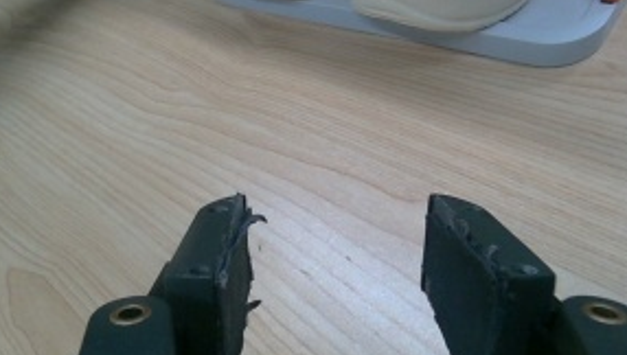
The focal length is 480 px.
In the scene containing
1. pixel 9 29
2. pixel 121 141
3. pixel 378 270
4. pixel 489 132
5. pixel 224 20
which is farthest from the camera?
pixel 9 29

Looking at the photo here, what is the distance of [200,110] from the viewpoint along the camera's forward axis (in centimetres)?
26.0

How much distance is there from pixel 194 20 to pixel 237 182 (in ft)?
0.496

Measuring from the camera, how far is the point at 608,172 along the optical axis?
0.175 meters

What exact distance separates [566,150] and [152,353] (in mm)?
174

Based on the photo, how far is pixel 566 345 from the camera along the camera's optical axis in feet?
0.216

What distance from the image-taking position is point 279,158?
0.222 meters

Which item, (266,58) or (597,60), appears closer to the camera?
(597,60)

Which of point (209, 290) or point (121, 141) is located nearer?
point (209, 290)

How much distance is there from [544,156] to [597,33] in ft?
0.199

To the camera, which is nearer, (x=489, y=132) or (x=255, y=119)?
(x=489, y=132)

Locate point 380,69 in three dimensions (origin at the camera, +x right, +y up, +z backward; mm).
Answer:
(33, 53, -241)

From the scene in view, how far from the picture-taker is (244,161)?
227 millimetres

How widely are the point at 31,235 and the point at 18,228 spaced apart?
12mm

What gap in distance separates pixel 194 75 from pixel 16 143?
0.120m

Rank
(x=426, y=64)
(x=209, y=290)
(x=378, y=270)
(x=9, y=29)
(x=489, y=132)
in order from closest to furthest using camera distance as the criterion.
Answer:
(x=209, y=290), (x=378, y=270), (x=489, y=132), (x=426, y=64), (x=9, y=29)

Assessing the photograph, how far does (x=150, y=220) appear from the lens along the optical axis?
0.220 m

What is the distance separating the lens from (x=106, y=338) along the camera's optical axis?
6.3cm

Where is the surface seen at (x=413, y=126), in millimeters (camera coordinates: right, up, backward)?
(43, 22, -212)

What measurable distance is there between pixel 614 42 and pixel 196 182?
0.640 feet

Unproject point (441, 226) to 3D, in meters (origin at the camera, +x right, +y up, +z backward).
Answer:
(0.025, -0.010, -0.094)

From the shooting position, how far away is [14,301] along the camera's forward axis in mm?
213

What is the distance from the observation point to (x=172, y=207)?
22.2 centimetres
